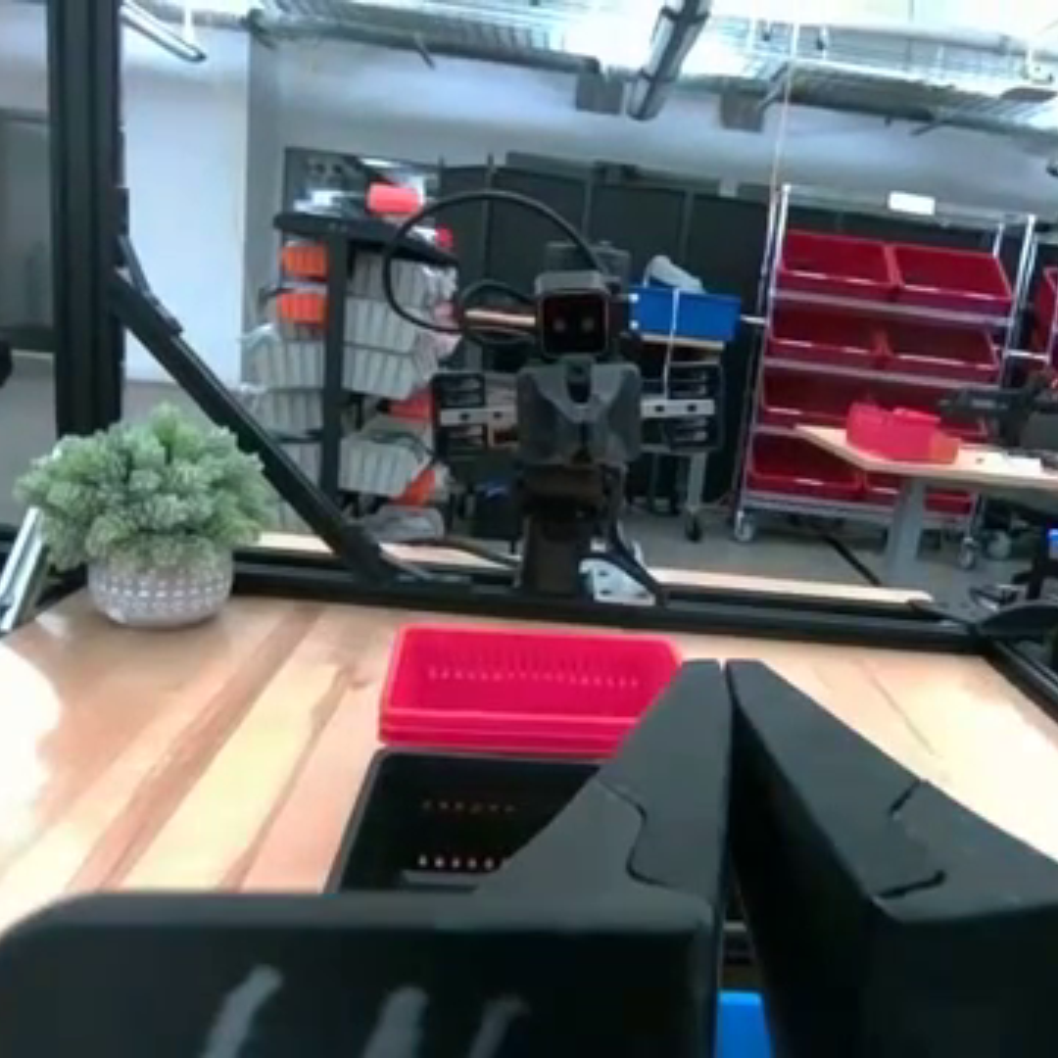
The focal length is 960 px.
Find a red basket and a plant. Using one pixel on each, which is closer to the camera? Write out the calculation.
Red basket: pixel (830, 263), depth ≈ 446.1 cm
Plant: pixel (148, 489), depth ≈ 60.1 cm
Compare the depths: 60.1 < 446.1
Closer: plant
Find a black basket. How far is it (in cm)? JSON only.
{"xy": [451, 806], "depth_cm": 39.4}
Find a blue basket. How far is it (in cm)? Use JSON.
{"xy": [697, 318], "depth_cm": 433.6}
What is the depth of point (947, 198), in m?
4.920
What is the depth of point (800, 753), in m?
0.081
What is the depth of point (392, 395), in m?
2.666
